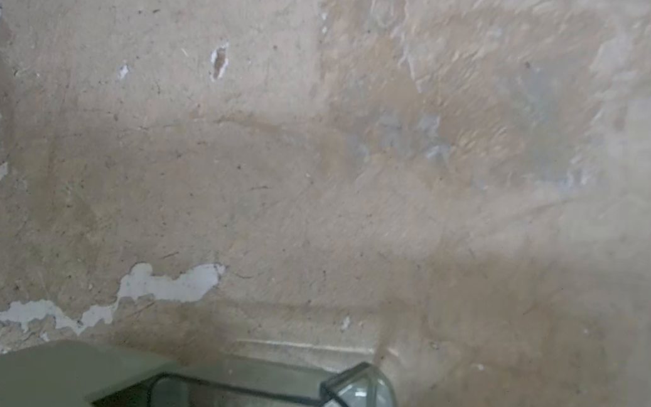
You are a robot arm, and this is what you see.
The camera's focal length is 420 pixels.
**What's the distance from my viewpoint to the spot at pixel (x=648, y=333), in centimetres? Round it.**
Approximately 9 centimetres.

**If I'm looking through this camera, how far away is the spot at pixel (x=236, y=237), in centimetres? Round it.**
Maybe 13 centimetres.

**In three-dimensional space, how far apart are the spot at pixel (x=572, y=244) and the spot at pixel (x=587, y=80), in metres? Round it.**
Somewhere around 0.04 metres.

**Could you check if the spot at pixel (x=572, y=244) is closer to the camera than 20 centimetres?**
Yes.

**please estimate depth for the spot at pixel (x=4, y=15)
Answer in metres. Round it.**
0.18 metres, roughly.

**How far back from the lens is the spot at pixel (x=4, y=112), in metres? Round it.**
Estimated at 0.18 metres.

